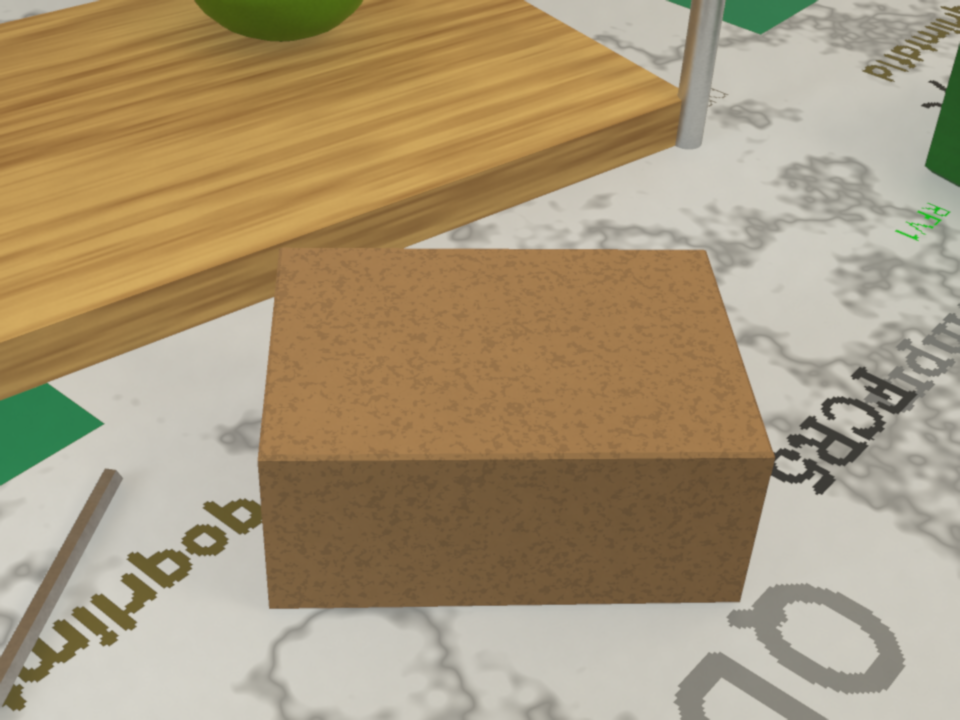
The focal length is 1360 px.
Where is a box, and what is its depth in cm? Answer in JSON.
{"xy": [506, 430], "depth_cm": 25.4}
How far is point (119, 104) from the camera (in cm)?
39.9
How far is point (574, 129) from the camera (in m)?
0.399
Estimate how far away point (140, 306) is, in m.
0.329
